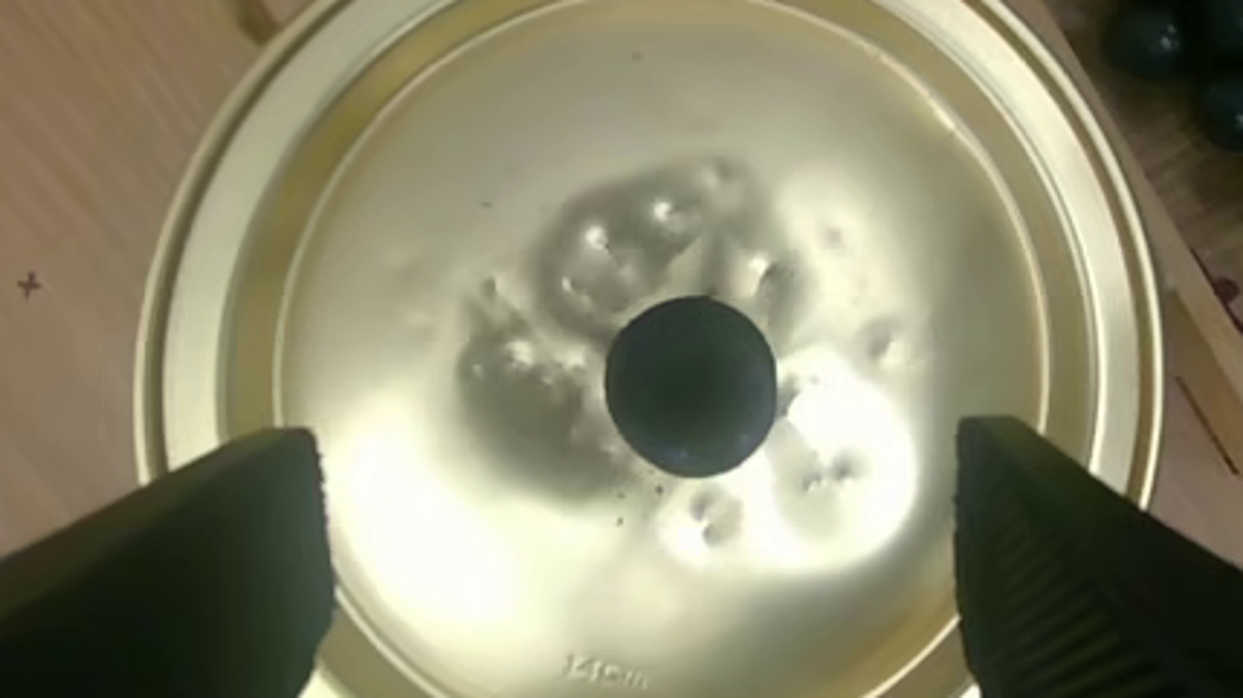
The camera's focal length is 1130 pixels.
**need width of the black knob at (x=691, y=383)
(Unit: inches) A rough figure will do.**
My estimate is 1 inch.

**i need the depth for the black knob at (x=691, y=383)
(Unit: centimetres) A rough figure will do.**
About 16 centimetres.

